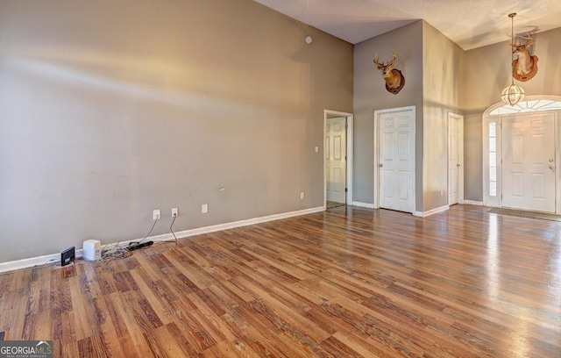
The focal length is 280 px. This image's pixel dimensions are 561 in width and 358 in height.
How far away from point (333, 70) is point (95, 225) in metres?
5.08

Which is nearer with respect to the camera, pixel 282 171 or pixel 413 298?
pixel 413 298

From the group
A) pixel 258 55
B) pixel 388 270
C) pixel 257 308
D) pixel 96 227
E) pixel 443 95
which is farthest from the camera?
pixel 443 95

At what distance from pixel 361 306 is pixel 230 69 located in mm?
3769

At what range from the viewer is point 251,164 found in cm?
473

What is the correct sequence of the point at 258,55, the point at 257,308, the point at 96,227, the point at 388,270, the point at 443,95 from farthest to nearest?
the point at 443,95
the point at 258,55
the point at 96,227
the point at 388,270
the point at 257,308

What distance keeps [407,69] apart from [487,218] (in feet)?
10.2

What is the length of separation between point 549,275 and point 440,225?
1.92 m

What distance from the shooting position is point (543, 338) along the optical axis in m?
1.78

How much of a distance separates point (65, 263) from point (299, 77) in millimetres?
4526

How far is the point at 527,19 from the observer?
500 centimetres

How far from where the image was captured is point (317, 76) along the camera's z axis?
5.67 metres

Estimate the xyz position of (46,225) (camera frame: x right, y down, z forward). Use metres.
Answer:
(-2.57, 0.51, 3.09)

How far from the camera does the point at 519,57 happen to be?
5.61 metres

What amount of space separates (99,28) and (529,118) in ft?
24.9

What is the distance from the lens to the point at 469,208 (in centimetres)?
608

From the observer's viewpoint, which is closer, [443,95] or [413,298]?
[413,298]

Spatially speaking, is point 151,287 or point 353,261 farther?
point 353,261

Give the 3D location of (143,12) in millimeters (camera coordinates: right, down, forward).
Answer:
(-1752, -2121, 3602)

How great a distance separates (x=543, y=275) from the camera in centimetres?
270

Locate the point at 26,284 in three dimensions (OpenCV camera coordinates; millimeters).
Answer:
(-2320, 966, 2578)

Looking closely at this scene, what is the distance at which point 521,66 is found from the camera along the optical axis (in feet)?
18.5

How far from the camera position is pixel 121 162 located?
3.52 metres
